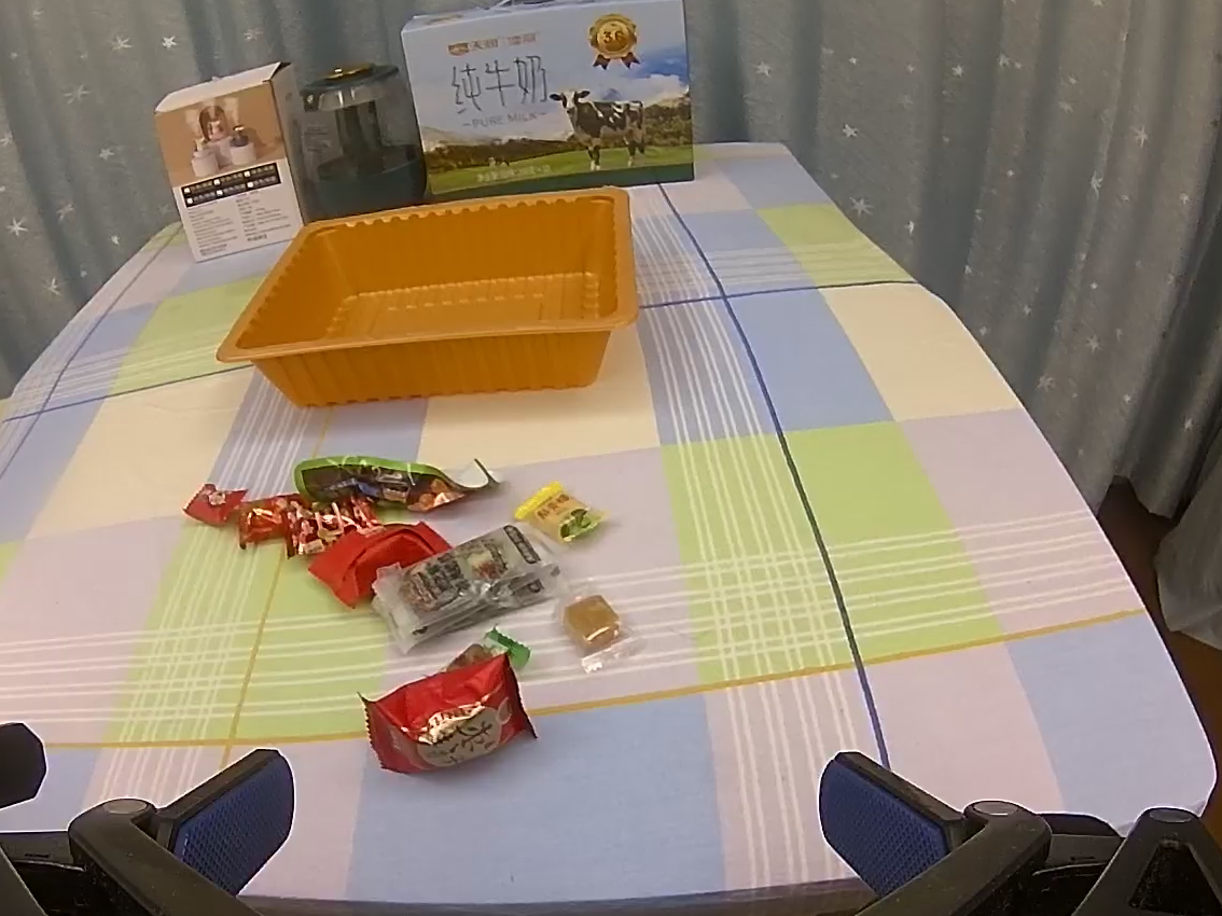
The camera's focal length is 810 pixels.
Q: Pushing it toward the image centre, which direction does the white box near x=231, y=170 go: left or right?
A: right
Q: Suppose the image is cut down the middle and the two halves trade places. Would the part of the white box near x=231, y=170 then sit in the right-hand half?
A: yes
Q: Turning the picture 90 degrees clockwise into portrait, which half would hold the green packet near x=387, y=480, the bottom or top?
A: top
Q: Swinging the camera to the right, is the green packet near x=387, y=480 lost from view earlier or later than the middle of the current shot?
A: earlier
